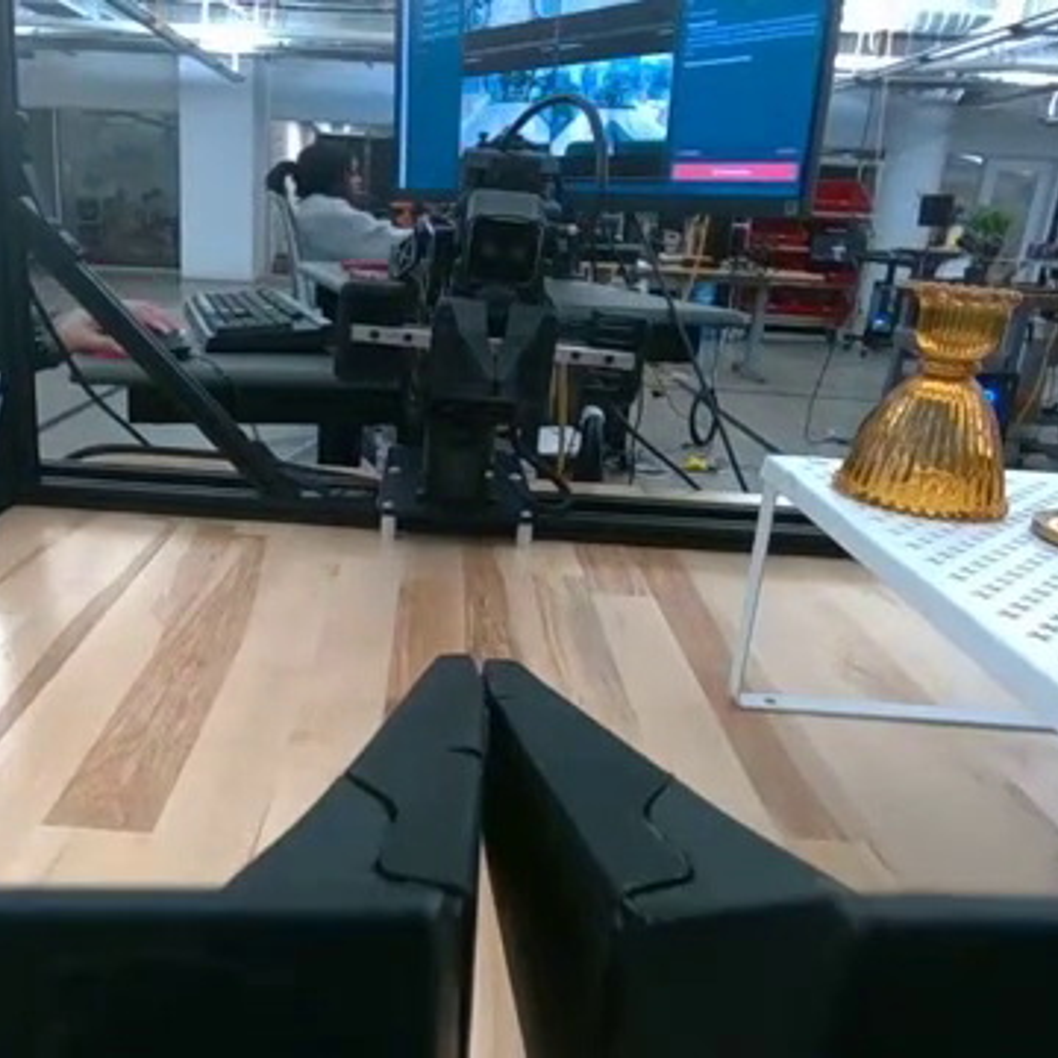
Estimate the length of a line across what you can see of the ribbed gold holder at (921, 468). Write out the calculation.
Real size ~ 9.6 cm
Edge pixels: (920, 514), (933, 282)
Size in pixels = sqrt((933 - 920)**2 + (514 - 282)**2) = 232 px
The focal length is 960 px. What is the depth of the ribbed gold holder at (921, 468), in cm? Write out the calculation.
Depth = focal length * real size / size in pixels = 960 * 9.6 / 232 = 39.7 cm
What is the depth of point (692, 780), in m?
0.44
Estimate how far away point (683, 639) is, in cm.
58.6
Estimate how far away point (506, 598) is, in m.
0.63
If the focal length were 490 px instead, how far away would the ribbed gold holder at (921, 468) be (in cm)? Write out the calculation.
Depth = focal length * real size / size in pixels = 490 * 9.6 / 232 = 20.3 cm
